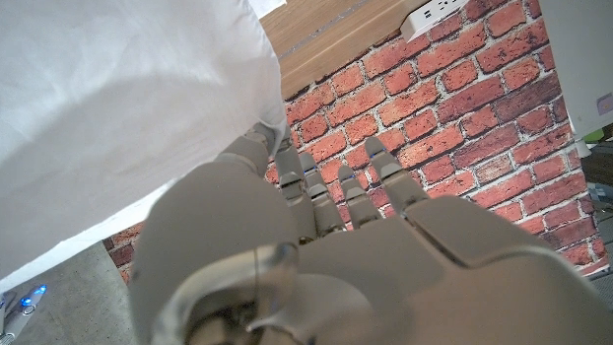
How far off is the spot at pixel (x=479, y=172) from the spot at pixel (x=535, y=98) in meters? Answer: About 0.231 m.
I want the depth gap: how far behind the spot at pixel (x=535, y=98) is the spot at pixel (x=93, y=248) in meters? Answer: Approximately 0.214 m.
what is distance of the spot at pixel (x=479, y=172) to the camera
[meters] Answer: Maybe 0.675 m.
At what distance from the camera does the spot at pixel (x=553, y=151) appear in meters? Answer: Close to 0.653 m.
